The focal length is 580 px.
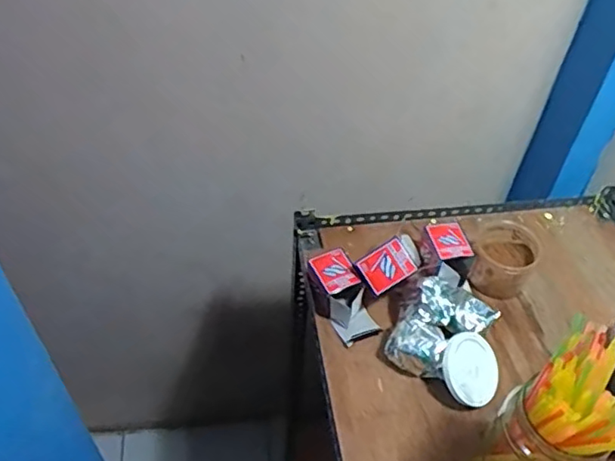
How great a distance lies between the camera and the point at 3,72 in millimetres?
837

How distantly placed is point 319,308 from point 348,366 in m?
0.084

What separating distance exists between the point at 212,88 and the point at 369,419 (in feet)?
1.866

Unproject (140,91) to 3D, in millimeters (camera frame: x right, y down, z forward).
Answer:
(-273, -226, 946)

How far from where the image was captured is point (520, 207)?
92.1 centimetres

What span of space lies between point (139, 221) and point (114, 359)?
1.542 feet

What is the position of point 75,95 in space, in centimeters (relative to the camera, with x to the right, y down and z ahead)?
(-36.6, -21.3, 91.7)

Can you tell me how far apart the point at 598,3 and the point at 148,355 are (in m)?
1.214

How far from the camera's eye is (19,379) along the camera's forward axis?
1.799 feet

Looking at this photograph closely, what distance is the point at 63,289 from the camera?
4.137 feet

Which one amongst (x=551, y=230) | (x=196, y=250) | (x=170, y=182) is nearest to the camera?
(x=551, y=230)

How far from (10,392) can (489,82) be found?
2.694 ft

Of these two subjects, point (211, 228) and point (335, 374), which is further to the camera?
point (211, 228)

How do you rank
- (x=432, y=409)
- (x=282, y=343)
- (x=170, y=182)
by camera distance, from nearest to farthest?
(x=432, y=409) → (x=170, y=182) → (x=282, y=343)

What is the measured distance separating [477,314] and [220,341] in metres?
0.821

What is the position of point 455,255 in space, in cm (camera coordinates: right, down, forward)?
(20.1, 3.4, 78.9)

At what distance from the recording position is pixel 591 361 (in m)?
0.475

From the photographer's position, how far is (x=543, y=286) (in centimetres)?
82.6

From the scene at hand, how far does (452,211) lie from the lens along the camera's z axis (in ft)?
2.959

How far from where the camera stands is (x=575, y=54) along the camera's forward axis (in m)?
0.898

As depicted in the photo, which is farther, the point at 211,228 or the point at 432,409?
the point at 211,228

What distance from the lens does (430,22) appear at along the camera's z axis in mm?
908
